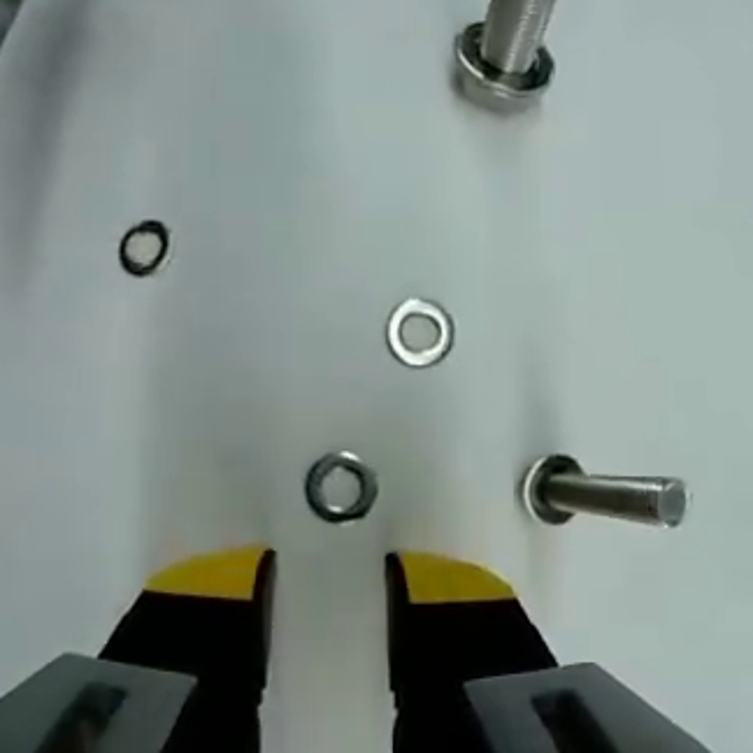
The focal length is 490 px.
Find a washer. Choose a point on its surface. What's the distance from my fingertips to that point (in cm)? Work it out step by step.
Where the fingertips would meet: at (325, 564), depth ≈ 12.5 cm
Washer: at (398, 340), depth ≈ 13.8 cm
Ahead = object depth - fingertip depth = 13.8 - 12.5 = 1.3 cm
Right of the fingertips ≈ 2.1 cm
Down from the fingertips ≈ -6.1 cm
Distance = √(ahead² + right² + down²) = √(1.3² + 2.1² + (-6.1)²) = 6.6 cm
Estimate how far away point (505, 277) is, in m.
0.14
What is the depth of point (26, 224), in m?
0.16
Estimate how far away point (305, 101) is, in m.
0.16
